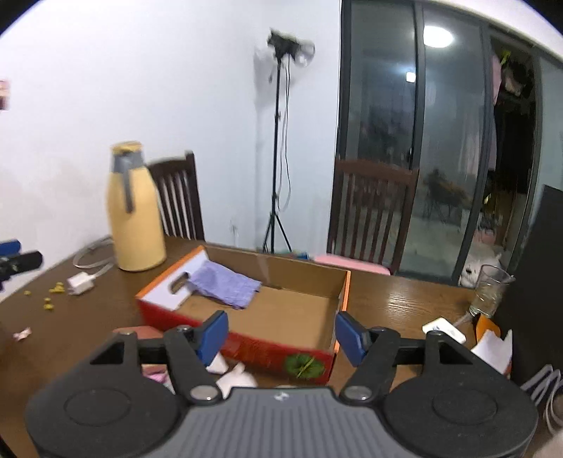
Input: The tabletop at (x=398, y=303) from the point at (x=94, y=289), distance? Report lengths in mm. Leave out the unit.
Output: 694
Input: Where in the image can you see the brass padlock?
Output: Brass padlock not visible.
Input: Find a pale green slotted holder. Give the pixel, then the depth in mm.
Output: No pale green slotted holder in view.
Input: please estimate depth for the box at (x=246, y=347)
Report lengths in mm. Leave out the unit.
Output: 329
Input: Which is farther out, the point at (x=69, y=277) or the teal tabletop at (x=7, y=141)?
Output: Teal tabletop not found.
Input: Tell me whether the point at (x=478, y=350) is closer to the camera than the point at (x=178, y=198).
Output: Yes.
